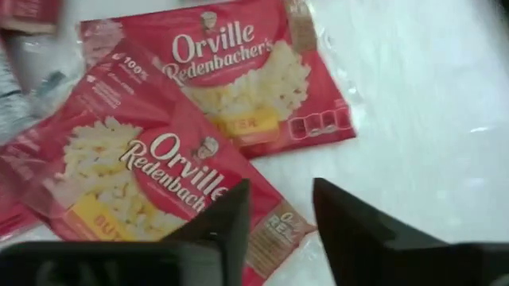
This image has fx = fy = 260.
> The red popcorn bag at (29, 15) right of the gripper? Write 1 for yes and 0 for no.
0
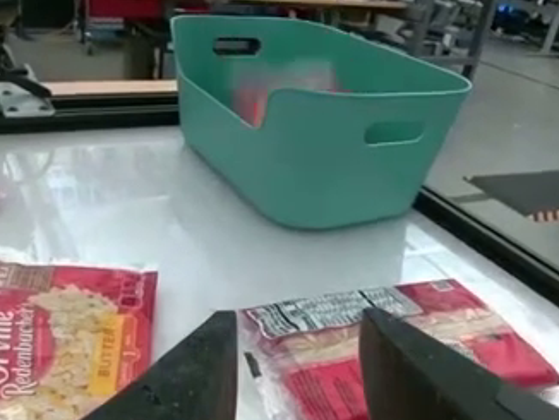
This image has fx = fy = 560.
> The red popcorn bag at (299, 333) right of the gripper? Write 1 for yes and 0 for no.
1
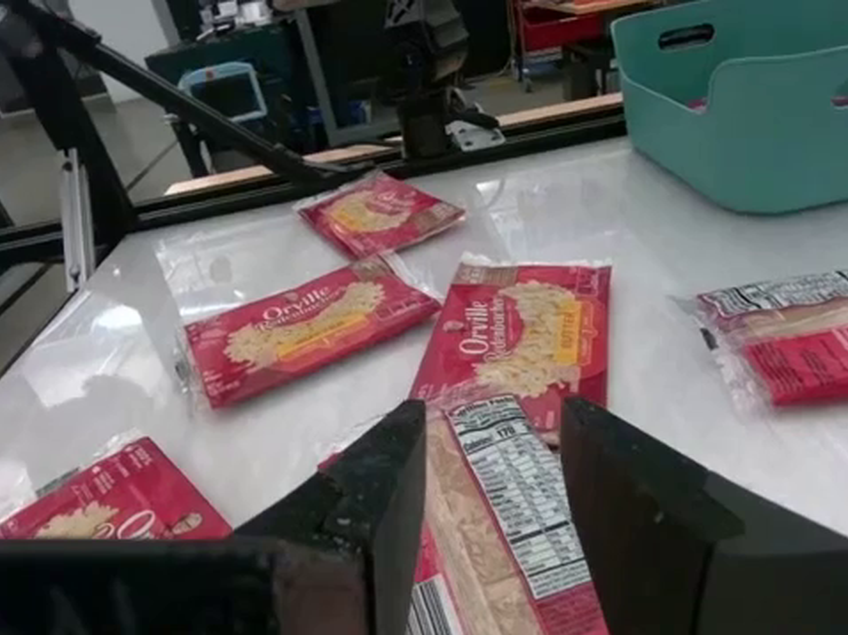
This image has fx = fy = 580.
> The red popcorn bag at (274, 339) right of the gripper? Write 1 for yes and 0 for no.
0
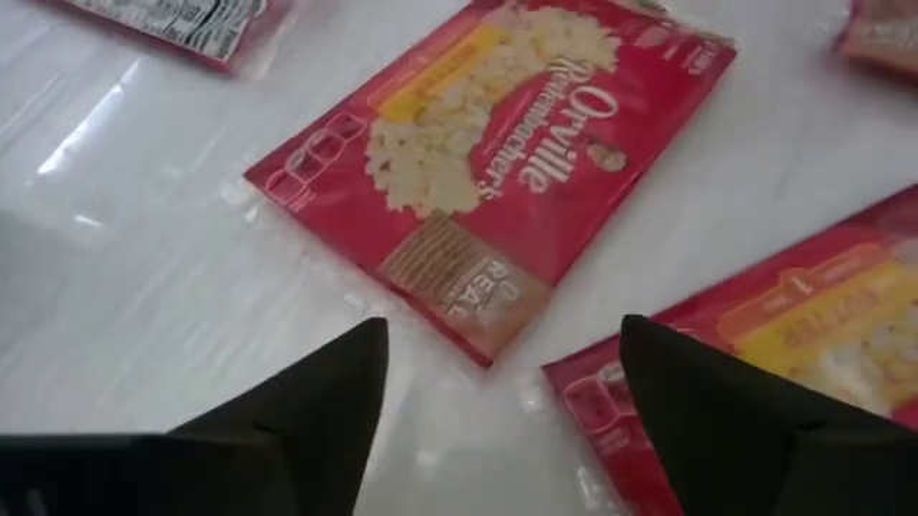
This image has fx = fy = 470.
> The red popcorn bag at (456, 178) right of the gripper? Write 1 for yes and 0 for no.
0
